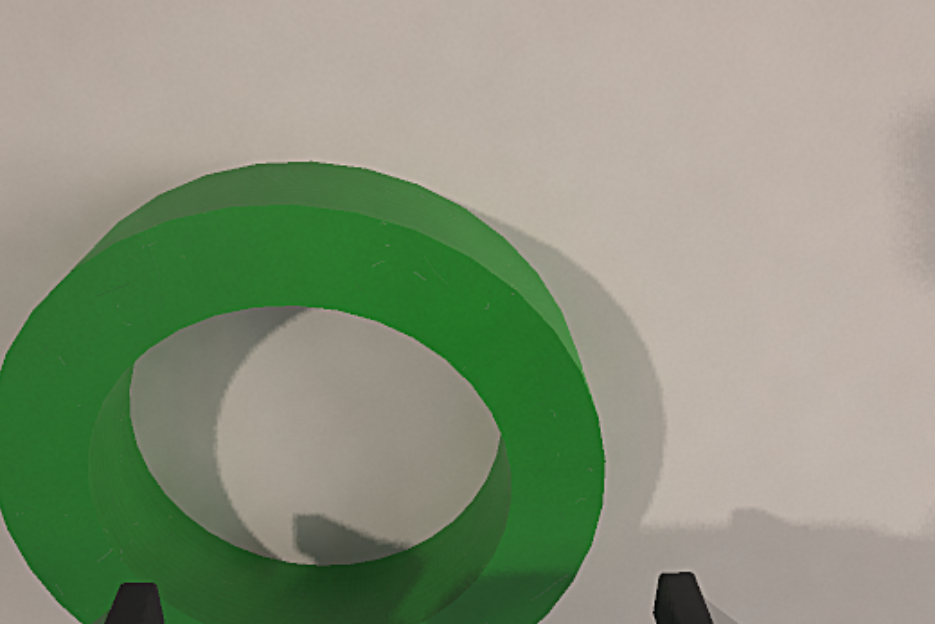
> Which one is the hand closer to, the surface at (736, 60) or the roll of tape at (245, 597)?
The roll of tape
